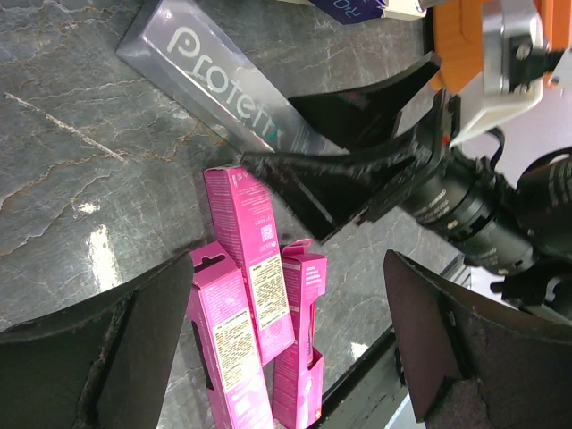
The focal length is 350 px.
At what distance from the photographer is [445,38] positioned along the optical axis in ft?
1.713

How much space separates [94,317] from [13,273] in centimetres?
14.1

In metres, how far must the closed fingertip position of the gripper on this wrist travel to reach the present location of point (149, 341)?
0.063

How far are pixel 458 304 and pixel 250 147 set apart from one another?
217mm

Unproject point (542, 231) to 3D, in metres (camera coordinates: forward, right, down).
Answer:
(0.203, 0.147, 0.009)

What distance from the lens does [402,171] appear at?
184 millimetres

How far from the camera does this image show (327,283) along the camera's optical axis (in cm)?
39.4

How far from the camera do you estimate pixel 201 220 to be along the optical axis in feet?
0.871

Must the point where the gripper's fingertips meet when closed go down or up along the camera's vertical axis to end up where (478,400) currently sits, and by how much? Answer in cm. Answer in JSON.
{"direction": "down", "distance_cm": 2.0}

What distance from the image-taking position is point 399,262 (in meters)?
0.126

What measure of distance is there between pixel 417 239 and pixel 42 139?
1.749 feet

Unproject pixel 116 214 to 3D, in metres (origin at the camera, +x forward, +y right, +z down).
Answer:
(0.218, -0.109, -0.001)

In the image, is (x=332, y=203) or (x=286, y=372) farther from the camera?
(x=286, y=372)

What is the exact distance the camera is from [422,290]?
10.3cm

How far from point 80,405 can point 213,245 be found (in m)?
0.189

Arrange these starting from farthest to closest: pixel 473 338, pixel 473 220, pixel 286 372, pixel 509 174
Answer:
pixel 509 174
pixel 286 372
pixel 473 220
pixel 473 338

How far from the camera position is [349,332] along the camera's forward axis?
0.438 meters

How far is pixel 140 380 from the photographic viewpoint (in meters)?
0.099

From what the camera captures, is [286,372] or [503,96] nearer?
[503,96]

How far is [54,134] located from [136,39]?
2.72 inches

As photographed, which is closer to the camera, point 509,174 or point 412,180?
point 412,180

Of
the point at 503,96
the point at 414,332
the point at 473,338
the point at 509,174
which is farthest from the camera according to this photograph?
the point at 509,174

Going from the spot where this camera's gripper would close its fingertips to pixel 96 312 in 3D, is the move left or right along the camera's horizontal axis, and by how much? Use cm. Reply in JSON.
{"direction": "left", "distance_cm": 4.6}

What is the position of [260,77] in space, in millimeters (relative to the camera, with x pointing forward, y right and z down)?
(250, -22, -99)

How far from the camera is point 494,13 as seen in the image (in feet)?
0.542

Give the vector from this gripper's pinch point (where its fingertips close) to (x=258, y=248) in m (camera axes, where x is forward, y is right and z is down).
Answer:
(0.117, -0.023, 0.007)

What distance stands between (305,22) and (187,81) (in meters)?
0.185
